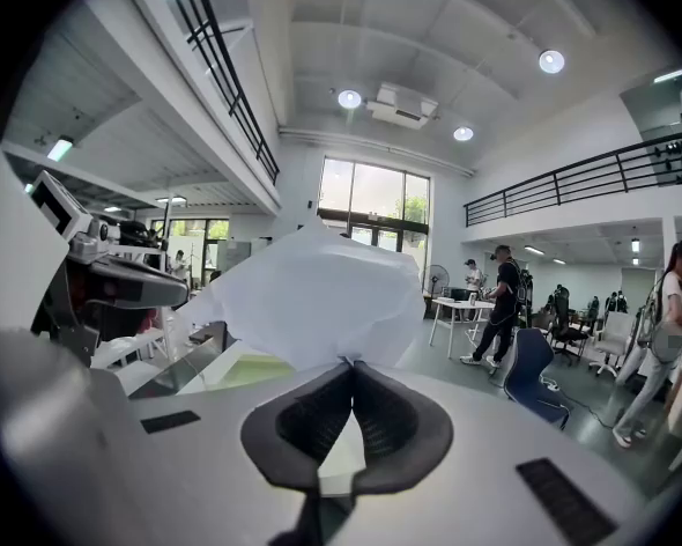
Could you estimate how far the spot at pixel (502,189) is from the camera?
approximately 3.71 m

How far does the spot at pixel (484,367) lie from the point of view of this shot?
approximately 1.92 m

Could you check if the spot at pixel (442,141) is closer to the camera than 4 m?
no

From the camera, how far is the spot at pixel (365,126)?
approximately 4.69 m

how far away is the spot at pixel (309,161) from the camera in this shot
approximately 4.99 m

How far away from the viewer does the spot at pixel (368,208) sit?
approximately 5.48 m

